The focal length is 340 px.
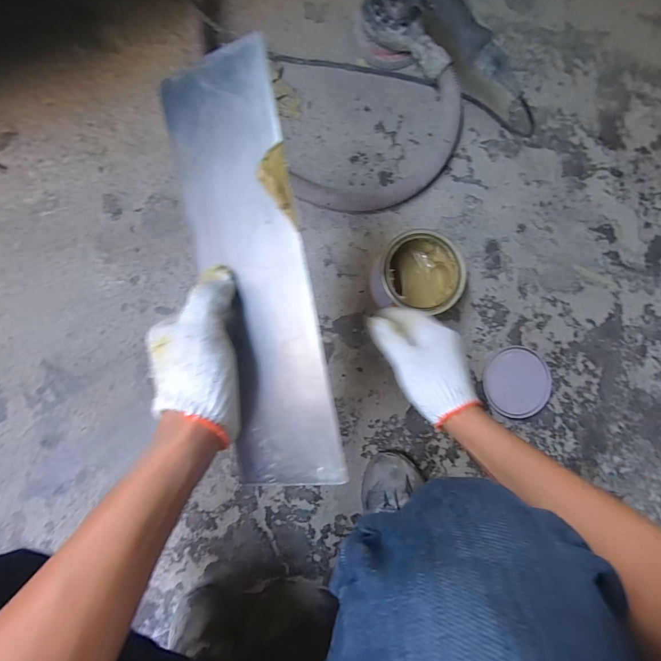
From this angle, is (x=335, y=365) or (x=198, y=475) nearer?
(x=198, y=475)

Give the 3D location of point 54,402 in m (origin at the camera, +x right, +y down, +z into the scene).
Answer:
(-0.446, 0.115, 0.558)

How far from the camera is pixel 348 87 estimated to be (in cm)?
62.1

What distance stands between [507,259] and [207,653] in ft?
2.55

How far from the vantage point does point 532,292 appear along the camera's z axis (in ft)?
2.08

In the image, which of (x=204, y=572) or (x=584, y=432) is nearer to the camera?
(x=204, y=572)

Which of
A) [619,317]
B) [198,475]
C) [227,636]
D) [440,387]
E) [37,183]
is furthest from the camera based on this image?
[619,317]

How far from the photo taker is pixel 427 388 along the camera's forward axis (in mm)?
350

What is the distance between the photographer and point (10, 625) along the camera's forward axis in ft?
0.60

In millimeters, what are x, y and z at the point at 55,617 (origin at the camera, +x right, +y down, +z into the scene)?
(-143, 149, 181)

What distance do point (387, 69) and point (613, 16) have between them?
1.613 ft

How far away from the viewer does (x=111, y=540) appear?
0.20 m

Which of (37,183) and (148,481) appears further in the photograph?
(37,183)

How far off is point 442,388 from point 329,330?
10.97 inches

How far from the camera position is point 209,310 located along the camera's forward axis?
0.24m

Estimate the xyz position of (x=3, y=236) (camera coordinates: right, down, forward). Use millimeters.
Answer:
(-542, -157, 568)

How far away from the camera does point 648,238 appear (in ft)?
2.16

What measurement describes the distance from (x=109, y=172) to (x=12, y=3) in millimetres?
243

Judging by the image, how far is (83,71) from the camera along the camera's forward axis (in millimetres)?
577

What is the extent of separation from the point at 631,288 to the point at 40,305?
1.06 metres

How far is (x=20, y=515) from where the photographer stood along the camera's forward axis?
0.54m

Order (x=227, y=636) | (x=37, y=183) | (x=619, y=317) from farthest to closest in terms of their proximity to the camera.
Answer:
1. (x=619, y=317)
2. (x=37, y=183)
3. (x=227, y=636)

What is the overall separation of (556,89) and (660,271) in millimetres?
408
